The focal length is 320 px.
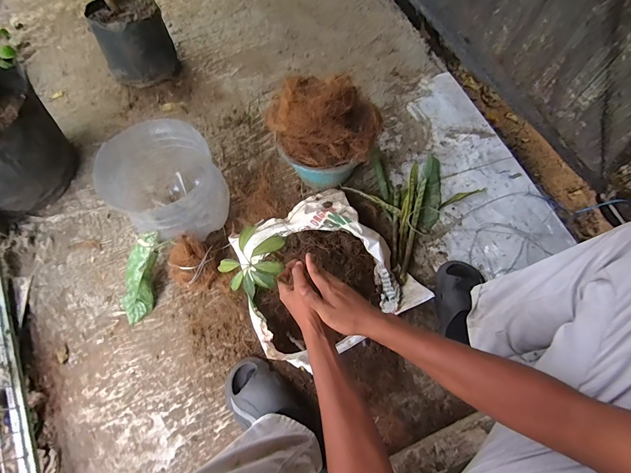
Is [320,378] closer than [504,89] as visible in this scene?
Yes

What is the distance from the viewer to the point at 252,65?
1.181 meters

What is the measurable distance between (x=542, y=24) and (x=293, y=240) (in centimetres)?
141.9

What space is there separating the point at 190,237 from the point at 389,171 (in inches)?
23.27

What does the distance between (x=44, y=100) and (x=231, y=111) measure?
67.7 centimetres

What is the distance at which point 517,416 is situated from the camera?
1.260 ft

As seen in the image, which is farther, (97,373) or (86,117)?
(86,117)

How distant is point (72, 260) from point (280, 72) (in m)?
0.887

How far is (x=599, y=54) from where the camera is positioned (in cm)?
118.1

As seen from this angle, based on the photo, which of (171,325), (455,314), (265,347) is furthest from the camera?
(171,325)

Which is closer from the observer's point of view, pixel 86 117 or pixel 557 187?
pixel 86 117

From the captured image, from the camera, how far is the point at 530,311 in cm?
52.4

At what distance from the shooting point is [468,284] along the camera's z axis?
0.758 metres

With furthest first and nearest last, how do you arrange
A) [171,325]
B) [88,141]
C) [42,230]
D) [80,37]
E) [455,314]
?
[80,37]
[88,141]
[42,230]
[171,325]
[455,314]

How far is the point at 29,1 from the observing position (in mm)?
1339

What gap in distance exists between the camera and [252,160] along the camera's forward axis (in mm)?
1000

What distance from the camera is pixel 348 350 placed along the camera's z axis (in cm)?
75.1

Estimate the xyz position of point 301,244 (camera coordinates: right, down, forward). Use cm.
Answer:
(-3.8, 2.0, 84.3)

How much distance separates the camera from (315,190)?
949mm

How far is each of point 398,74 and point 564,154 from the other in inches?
23.17

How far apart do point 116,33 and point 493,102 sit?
1974mm

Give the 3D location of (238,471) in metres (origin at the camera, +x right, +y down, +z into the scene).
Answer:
(-0.106, 0.325, 0.445)

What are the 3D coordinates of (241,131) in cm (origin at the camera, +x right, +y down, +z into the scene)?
(-24.1, -34.2, 105.0)
